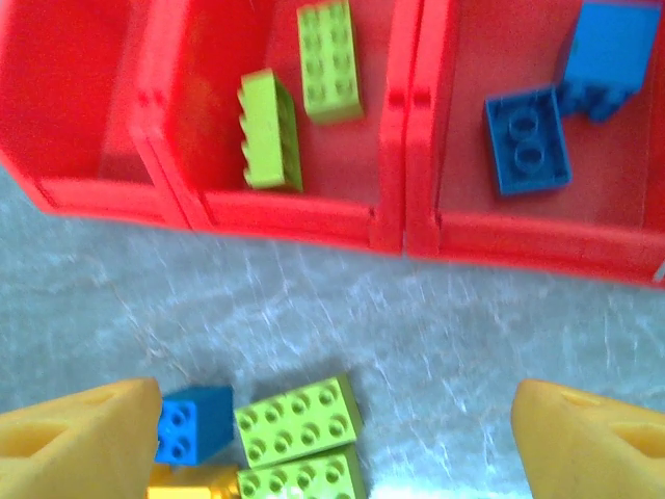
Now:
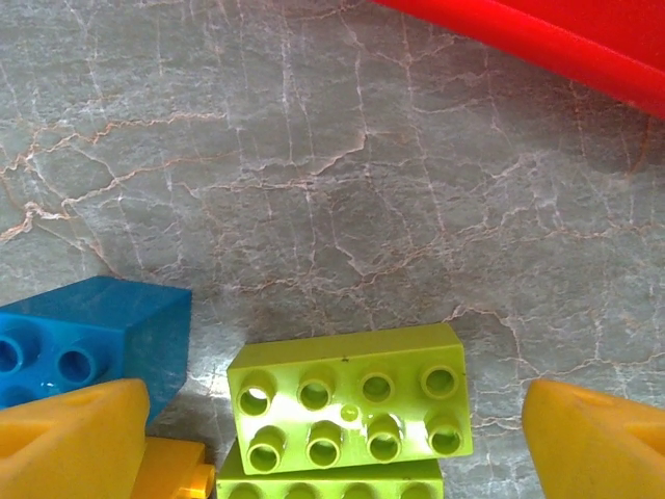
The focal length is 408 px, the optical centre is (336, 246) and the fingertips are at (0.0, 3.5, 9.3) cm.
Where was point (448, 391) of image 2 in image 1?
[333, 402]
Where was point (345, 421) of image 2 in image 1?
[290, 429]
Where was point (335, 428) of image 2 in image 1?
[285, 433]
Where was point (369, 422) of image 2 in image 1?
[300, 427]
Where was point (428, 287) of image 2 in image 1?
[332, 354]
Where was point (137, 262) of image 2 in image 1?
[198, 370]
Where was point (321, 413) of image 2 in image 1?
[278, 426]
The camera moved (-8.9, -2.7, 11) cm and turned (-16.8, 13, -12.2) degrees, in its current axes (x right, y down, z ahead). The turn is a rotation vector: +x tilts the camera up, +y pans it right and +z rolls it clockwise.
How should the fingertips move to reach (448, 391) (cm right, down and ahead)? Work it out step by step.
In image 1: (333, 402)
Lens distortion: small
Corrected for the turn = (333, 402) rotated by (16.8, -13, 12.2) degrees = (222, 265)
Parallax in x = 222 - 448 = -226 px
Pixels from centre = 222 - 336 = -114 px
Depth = (focal length * move right - pixels from centre * move ahead) / parallax = (408 * (-8.9) - (-114) * 11) / (-226) = (-3631.2 - (-1254)) / (-226) = -2377.2 / (-226) = 10.5 cm
Right of the camera = (x - centre x) * depth / focal length = (448 - 336) * 10.5 / 408 = 2.9 cm
Down from the camera = (y - centre y) * depth / focal length = (391 - 246) * 10.5 / 408 = 3.7 cm
Offset = (right, down, depth) - fingertips = (2.9, 3.7, 10.5) - (0.0, 3.5, 9.3) = (2.9, 0.2, 1.2) cm
Would closing now pinch that exact spot? maybe
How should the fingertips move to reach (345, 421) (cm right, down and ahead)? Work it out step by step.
In image 1: (290, 429)
Lens distortion: small
Corrected for the turn = (290, 429) rotated by (16.8, -13, 12.2) degrees = (175, 283)
Parallax in x = 175 - 345 = -170 px
Pixels from centre = 175 - 336 = -161 px
Depth = (focal length * move right - pixels from centre * move ahead) / parallax = (408 * (-8.9) - (-161) * 11) / (-170) = (-3631.2 - (-1771)) / (-170) = -1860.2 / (-170) = 10.9 cm
Right of the camera = (x - centre x) * depth / focal length = (345 - 336) * 10.9 / 408 = 0.2 cm
Down from the camera = (y - centre y) * depth / focal length = (421 - 246) * 10.9 / 408 = 4.7 cm
Offset = (right, down, depth) - fingertips = (0.2, 4.7, 10.9) - (0.0, 3.5, 9.3) = (0.2, 1.2, 1.6) cm
Would closing now pinch that exact spot? maybe
